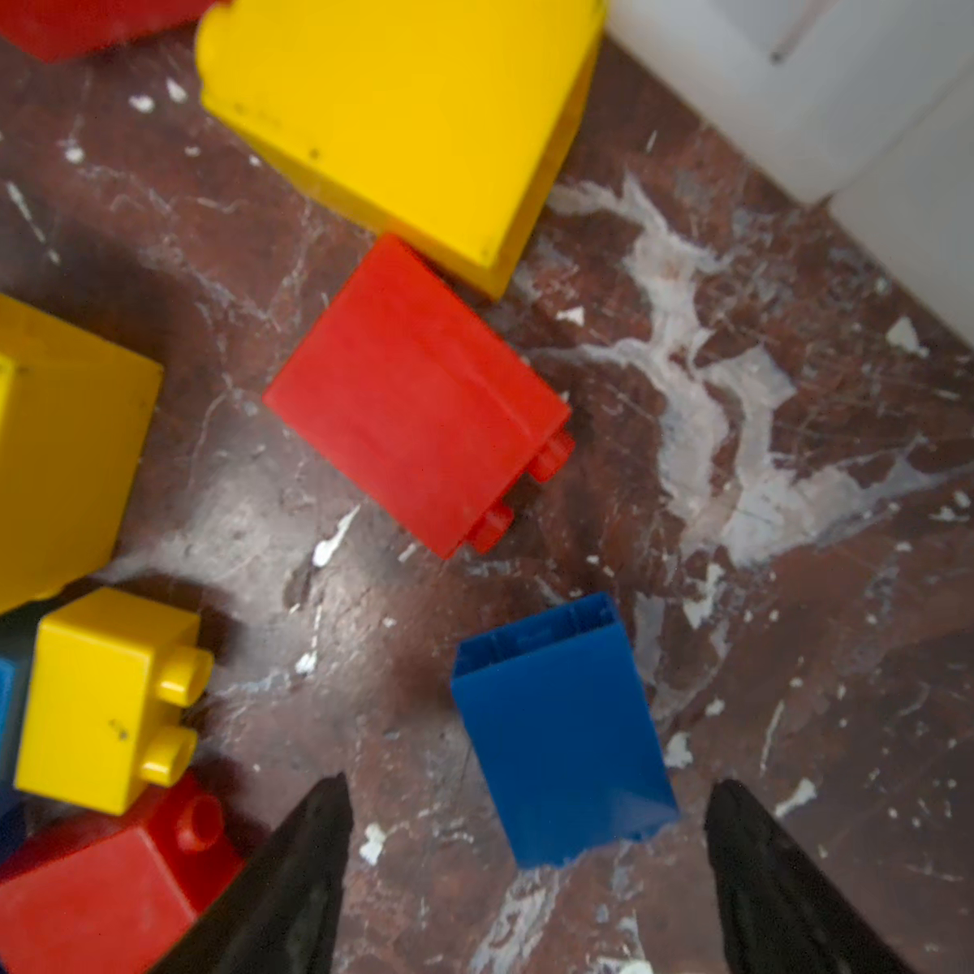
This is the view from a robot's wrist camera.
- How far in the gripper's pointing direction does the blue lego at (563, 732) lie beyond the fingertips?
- 0.6 cm from the fingertips.
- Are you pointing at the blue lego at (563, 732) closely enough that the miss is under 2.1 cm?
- Yes
